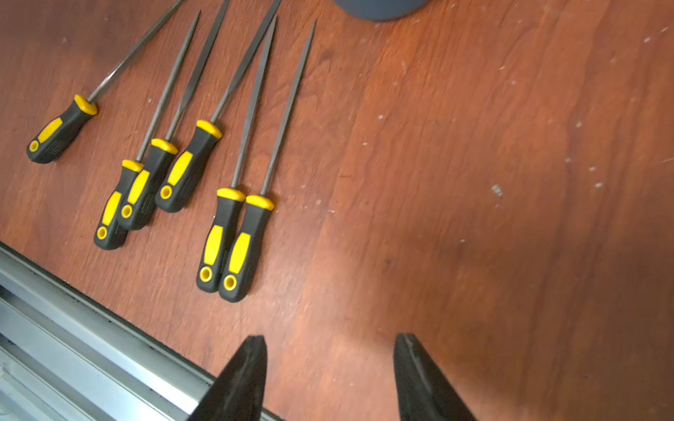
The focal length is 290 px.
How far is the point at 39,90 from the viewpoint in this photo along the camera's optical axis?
24.2 cm

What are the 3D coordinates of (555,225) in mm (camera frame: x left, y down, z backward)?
(-117, 7, -157)

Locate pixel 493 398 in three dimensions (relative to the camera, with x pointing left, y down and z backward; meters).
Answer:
(-0.082, 0.091, -0.160)

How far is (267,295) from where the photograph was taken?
0.188 metres

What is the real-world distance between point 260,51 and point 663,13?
0.235 m

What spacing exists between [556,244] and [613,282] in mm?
30

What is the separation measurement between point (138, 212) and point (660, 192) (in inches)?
11.92

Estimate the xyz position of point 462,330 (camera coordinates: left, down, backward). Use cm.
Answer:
(-6.9, 6.1, -16.4)

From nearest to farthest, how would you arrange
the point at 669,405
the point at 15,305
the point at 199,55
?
the point at 669,405
the point at 199,55
the point at 15,305

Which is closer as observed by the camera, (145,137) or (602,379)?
(602,379)

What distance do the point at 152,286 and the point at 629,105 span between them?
30.8 cm

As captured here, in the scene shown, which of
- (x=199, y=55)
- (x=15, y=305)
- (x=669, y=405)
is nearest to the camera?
(x=669, y=405)

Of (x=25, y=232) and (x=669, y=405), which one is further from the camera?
(x=25, y=232)

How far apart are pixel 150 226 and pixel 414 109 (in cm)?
19.7

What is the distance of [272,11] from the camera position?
197 millimetres

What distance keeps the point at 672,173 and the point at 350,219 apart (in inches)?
6.57

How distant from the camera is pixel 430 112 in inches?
6.79

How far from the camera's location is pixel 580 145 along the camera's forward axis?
15.6 cm

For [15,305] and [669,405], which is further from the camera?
[15,305]

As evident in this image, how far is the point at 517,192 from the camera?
161mm

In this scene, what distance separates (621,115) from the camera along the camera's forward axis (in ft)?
0.499

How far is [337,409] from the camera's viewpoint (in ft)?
0.577

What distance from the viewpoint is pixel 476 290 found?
0.163m
